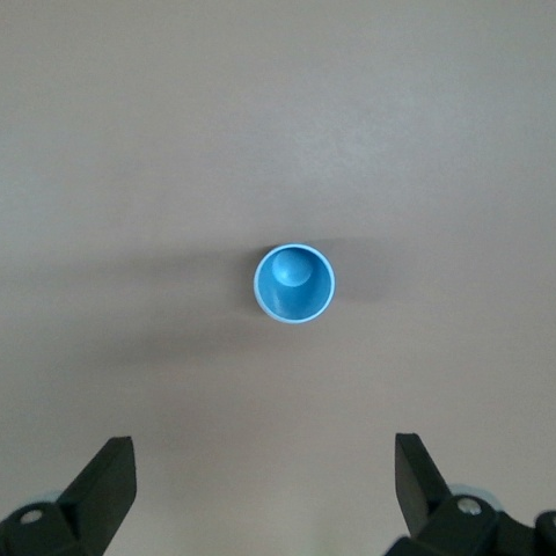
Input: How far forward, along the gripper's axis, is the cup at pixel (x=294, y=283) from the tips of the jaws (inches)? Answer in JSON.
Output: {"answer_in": 14.9}
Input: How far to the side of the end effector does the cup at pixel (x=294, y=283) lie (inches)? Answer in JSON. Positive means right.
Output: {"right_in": 0.6}
